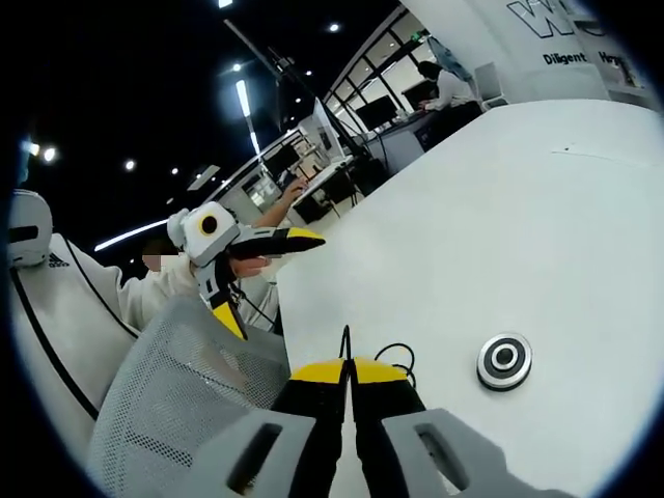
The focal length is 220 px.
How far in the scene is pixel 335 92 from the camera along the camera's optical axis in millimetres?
4193

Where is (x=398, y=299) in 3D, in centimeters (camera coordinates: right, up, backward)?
(6.4, -5.2, -24.5)

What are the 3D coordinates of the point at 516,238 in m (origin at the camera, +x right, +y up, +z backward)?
(0.193, 0.018, -0.190)

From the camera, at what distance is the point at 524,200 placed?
216mm

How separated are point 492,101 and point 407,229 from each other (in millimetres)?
1959

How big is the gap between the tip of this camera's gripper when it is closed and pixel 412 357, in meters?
0.082

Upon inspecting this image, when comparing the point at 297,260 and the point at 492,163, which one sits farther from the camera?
the point at 297,260

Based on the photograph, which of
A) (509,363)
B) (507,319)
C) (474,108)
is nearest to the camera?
(509,363)

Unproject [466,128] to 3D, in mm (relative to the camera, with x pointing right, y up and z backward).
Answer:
(466, 480, -636)

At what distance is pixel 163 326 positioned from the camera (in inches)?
8.02

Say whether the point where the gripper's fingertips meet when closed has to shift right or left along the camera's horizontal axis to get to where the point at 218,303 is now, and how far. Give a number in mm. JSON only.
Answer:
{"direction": "left", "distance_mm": 137}

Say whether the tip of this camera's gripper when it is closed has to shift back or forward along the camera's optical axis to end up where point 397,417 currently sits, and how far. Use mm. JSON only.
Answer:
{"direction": "back", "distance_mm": 73}

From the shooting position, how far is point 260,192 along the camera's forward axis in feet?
16.109

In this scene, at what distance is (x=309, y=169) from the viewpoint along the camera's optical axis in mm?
4360

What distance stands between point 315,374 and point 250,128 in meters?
4.748

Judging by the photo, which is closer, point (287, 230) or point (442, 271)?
point (442, 271)

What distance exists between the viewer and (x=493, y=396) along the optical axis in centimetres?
10.2

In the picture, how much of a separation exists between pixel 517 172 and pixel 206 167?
17.148 ft

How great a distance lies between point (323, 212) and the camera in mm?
4002

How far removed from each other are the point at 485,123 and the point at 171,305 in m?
0.987

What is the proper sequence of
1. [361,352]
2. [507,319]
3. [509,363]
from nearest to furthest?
[509,363]
[507,319]
[361,352]

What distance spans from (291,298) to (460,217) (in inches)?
13.06

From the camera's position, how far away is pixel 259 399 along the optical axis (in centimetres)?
19.9

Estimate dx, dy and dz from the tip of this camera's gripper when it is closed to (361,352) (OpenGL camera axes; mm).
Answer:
(15, -41, -90)

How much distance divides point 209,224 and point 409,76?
13.560ft

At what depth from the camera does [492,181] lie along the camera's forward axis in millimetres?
297

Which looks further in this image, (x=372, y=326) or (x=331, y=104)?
(x=331, y=104)
